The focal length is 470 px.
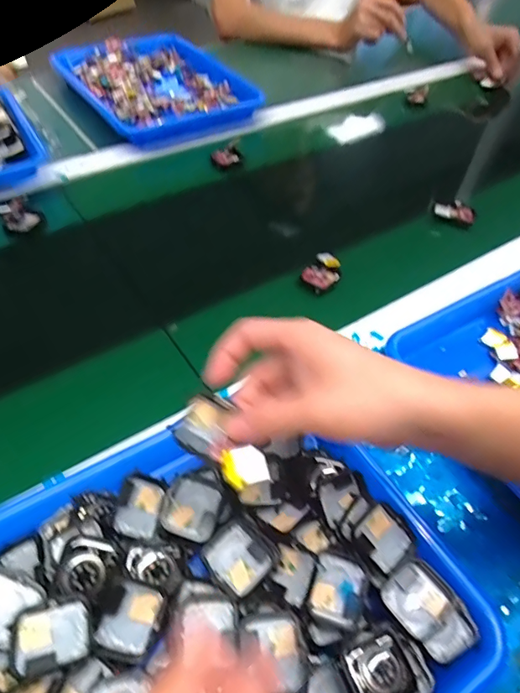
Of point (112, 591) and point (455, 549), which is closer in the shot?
point (112, 591)

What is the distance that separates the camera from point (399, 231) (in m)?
0.673

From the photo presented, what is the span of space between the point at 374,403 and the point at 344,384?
0.063 ft

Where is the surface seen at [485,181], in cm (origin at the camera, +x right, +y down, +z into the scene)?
(58.1, -42.5, 121.6)

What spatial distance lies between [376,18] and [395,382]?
2.814 feet

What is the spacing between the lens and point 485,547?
0.355 metres

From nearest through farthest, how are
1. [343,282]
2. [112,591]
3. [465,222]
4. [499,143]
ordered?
1. [112,591]
2. [465,222]
3. [343,282]
4. [499,143]

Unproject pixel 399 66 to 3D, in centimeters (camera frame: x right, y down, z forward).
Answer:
(28.7, -57.5, 97.0)

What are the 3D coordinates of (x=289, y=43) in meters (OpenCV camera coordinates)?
(0.060, -0.606, 0.943)

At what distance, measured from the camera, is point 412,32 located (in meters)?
0.899

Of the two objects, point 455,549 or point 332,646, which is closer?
point 332,646

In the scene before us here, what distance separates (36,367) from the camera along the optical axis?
0.749 metres

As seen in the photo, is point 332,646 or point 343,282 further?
point 343,282

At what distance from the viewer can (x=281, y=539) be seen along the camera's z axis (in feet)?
1.064

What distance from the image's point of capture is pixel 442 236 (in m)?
0.626

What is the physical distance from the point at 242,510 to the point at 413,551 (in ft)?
0.400

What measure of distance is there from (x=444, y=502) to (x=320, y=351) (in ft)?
0.610

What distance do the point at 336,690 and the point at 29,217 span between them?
55.2 centimetres

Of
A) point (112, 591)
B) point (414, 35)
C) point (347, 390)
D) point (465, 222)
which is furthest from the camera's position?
point (414, 35)

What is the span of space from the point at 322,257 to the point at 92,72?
546 millimetres

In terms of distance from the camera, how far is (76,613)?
0.916 feet

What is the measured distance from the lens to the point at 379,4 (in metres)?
0.846

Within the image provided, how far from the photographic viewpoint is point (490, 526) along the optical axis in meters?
0.365
